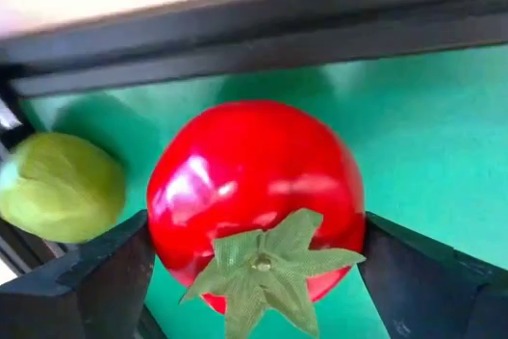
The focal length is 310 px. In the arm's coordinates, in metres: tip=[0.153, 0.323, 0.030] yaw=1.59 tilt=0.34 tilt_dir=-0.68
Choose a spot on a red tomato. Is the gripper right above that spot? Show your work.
Red tomato: at (253, 198)
Going straight down, the gripper lands at: (255, 223)
Offset right in the image ≈ 0.002 m
Offset up in the image ≈ 0.027 m
Image right, in the arm's axes = (cos(yaw), sin(yaw)) = (cos(1.59), sin(1.59)) = (-0.019, 1.000)
Image up, in the arm's axes = (-sin(yaw), cos(yaw)) = (-1.000, -0.019)
Move = offset right · image right + offset up · image up = 0.002 · (-0.019, 1.000) + 0.027 · (-1.000, -0.019) = (-0.027, 0.001) m
Goal = tip + move = (0.153, 0.323) + (-0.027, 0.001) = (0.126, 0.324) m
Distance to move = √((-0.027)² + 0.001²) = 0.027 m
Lined up (within 0.02 m)? 0.027 ≥ 0.02, so no
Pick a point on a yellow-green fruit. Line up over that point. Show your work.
Yellow-green fruit: at (62, 186)
Going straight down, the gripper lands at: (255, 223)
Offset right in the image ≈ -0.075 m
Offset up in the image ≈ 0.005 m
Image right, in the arm's axes = (cos(yaw), sin(yaw)) = (cos(1.59), sin(1.59)) = (-0.019, 1.000)
Image up, in the arm's axes = (-sin(yaw), cos(yaw)) = (-1.000, -0.019)
Move = offset right · image right + offset up · image up = -0.075 · (-0.019, 1.000) + 0.005 · (-1.000, -0.019) = (-0.004, -0.075) m
Goal = tip + move = (0.153, 0.323) + (-0.004, -0.075) = (0.149, 0.248) m
Distance to move = √((-0.004)² + (-0.075)²) = 0.075 m
Already lined up (within 0.02 m)? 0.075 ≥ 0.02, so no
